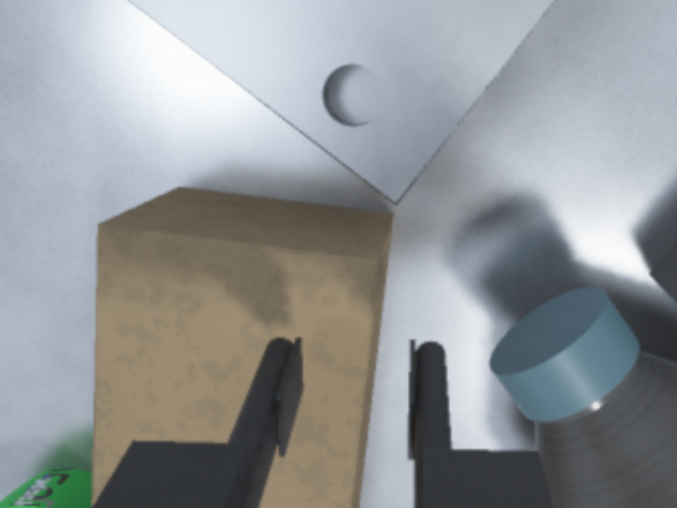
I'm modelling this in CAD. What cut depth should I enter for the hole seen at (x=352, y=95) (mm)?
8
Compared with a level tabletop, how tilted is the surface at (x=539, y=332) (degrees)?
90
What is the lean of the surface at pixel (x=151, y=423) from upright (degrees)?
90
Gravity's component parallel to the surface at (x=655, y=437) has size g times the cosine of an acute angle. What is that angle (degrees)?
51
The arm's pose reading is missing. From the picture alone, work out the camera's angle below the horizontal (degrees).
74
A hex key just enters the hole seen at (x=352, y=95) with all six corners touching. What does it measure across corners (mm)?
13
